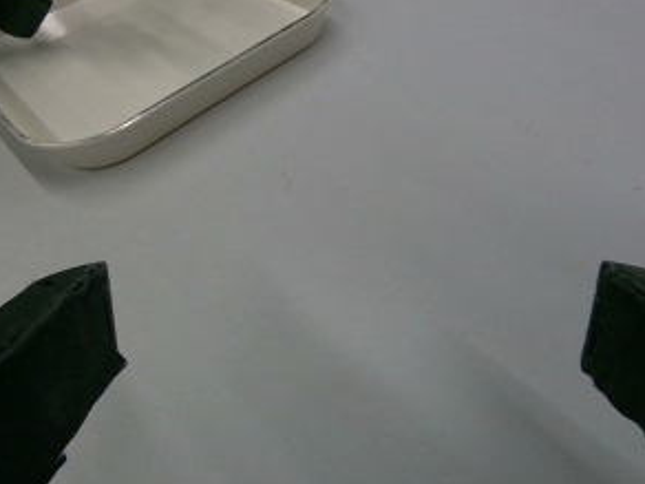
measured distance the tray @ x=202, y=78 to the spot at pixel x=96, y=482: 0.136 meters
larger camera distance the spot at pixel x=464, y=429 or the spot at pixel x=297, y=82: the spot at pixel x=297, y=82
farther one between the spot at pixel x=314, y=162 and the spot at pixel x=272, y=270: the spot at pixel x=314, y=162
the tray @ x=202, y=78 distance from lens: 0.178 meters
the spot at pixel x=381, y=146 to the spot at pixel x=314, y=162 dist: 0.025 meters
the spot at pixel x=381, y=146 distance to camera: 0.174 meters
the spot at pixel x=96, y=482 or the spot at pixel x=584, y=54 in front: the spot at pixel x=96, y=482
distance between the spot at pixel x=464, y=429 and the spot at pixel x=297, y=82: 0.148 meters
